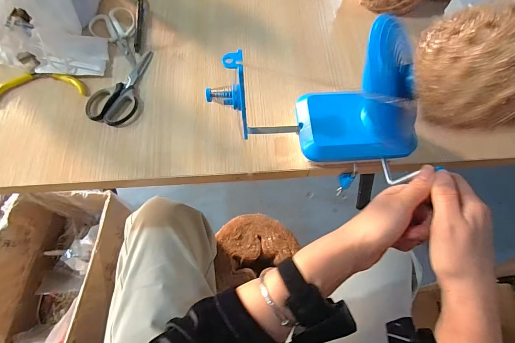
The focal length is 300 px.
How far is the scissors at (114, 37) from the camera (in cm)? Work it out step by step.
Edge pixels: (130, 10), (130, 67)
Physical size across the line of sight ≈ 9.7 cm
Size in the image = 67 - 10 = 57 px
Depth = focal length · physical size / size in the image = 300 · 9.7 / 57 = 51.1 cm
